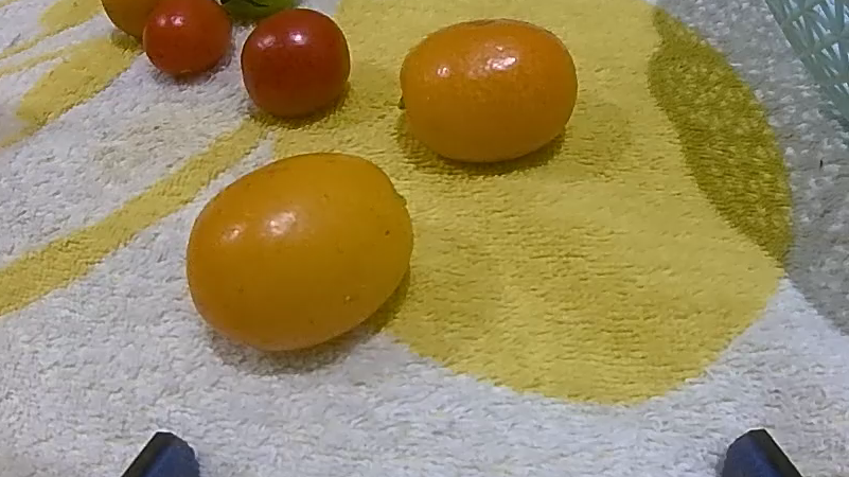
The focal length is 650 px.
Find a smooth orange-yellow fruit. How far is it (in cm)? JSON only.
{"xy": [304, 246], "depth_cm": 10.9}
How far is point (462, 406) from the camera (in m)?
0.119
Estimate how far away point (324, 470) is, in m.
0.112
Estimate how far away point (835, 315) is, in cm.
12.5
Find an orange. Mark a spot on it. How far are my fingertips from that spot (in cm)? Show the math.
Where the fingertips would meet: pixel (458, 440), depth ≈ 12.9 cm
Orange: pixel (488, 88), depth ≈ 14.0 cm
Ahead = object depth − fingertip depth = 14.0 − 12.9 = 1.1 cm
Right of the fingertips ≈ 0.7 cm
Down from the fingertips ≈ -7.4 cm
Straight-line distance = √(ahead² + right² + down²) = √(1.1² + 0.7² + (-7.4)²) = 7.5 cm
